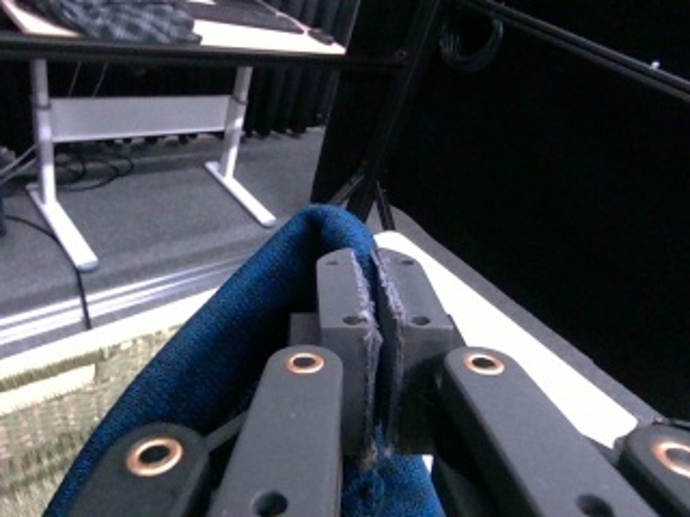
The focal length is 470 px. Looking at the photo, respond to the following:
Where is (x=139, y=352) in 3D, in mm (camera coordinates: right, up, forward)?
(-192, -87, 426)

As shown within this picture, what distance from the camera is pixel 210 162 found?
2221 mm

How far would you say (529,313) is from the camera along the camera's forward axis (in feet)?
5.515

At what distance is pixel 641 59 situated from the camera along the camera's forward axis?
1.260 m

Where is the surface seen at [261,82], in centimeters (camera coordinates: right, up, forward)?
(-44.2, 92.9, 245.3)

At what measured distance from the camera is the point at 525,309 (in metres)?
1.684

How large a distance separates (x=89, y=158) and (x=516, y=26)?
5.742ft

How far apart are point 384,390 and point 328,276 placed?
26mm

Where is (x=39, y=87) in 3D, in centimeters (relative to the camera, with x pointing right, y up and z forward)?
(-94.9, 53.3, 140.2)

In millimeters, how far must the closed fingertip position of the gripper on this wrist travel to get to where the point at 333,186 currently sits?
1847

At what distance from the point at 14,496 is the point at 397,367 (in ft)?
1.493

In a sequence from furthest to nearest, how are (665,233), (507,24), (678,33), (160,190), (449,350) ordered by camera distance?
(160,190), (507,24), (665,233), (678,33), (449,350)

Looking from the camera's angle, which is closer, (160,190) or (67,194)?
(67,194)

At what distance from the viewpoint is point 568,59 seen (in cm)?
138.8

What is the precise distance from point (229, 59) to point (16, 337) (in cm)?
94.8

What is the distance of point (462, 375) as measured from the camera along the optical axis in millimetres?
72

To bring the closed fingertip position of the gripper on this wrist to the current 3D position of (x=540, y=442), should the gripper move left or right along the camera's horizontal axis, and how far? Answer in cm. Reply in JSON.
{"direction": "right", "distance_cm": 1.9}

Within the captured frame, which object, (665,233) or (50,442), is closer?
(50,442)

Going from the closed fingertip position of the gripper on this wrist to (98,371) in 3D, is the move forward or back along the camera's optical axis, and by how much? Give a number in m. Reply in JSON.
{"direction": "forward", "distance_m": 0.293}

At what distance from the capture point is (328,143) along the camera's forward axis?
1769 mm

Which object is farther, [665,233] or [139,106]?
[139,106]

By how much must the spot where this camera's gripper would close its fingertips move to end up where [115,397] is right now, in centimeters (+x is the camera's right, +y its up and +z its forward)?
(-22.9, -12.8, 33.1)

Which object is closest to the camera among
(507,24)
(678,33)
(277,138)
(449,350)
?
(449,350)

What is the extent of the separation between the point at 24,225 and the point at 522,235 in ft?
5.634

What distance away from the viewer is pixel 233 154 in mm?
2090

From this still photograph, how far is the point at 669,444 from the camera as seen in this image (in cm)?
6.0

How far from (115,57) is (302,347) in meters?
1.164
